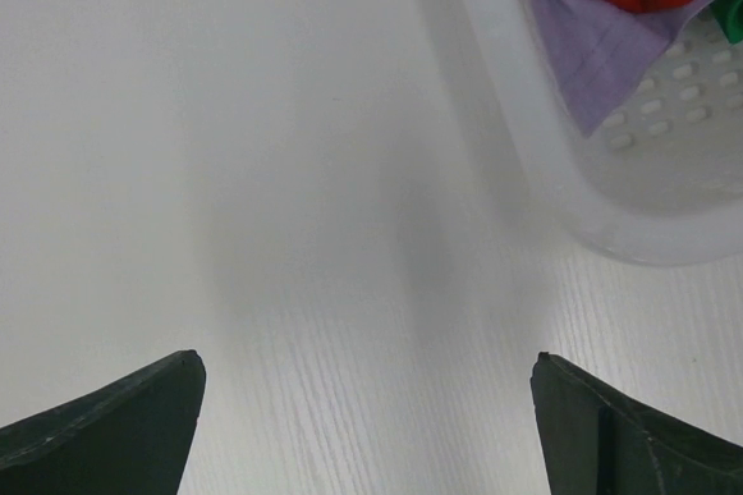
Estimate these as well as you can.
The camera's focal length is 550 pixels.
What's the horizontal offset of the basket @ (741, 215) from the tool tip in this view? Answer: 3.9 inches right.
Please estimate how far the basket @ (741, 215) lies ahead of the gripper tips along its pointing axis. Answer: 1.0 inches.
